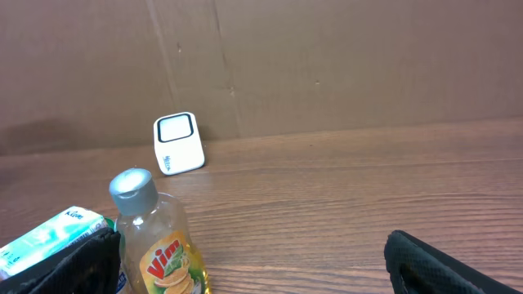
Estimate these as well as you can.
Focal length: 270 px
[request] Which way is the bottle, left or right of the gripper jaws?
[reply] left
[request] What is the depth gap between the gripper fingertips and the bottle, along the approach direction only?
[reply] approximately 83 mm
